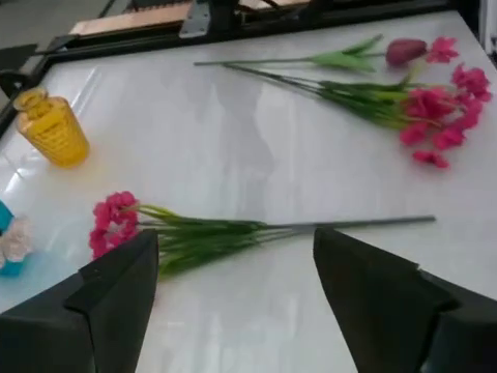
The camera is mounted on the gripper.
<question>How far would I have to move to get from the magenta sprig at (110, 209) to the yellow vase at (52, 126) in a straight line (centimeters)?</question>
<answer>Looks like 15.0 cm.</answer>
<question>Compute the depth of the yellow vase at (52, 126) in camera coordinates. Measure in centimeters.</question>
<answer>The camera is 43.7 cm from the yellow vase at (52, 126).</answer>
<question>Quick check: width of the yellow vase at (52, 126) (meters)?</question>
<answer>Around 0.072 m, I'd say.</answer>
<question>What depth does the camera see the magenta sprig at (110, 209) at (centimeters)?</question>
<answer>The camera is 38.1 cm from the magenta sprig at (110, 209).</answer>
